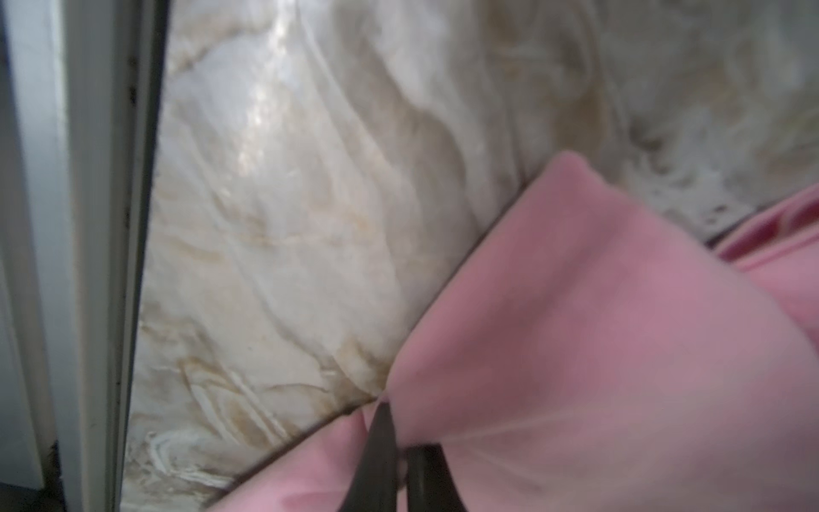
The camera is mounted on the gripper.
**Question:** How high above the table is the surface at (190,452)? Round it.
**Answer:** Approximately 0 centimeters

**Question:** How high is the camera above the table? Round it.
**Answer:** Approximately 6 centimeters

